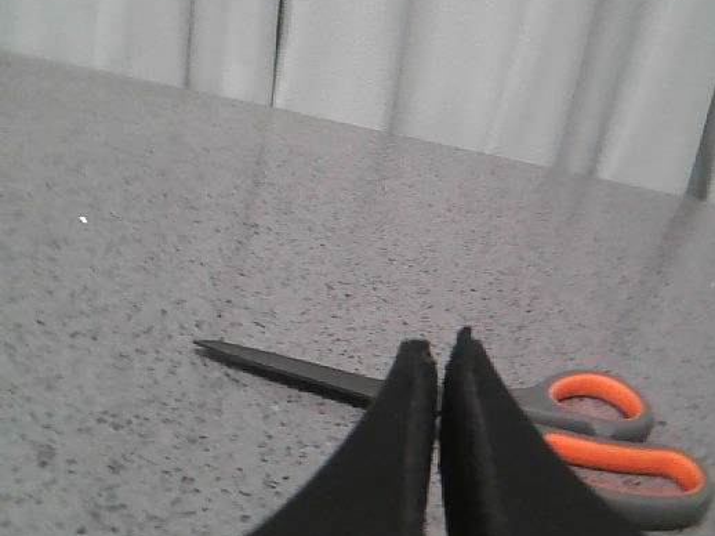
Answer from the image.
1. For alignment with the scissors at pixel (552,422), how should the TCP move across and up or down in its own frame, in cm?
4.5 cm to the right, 10.4 cm down
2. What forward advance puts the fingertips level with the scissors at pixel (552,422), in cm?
12.0 cm
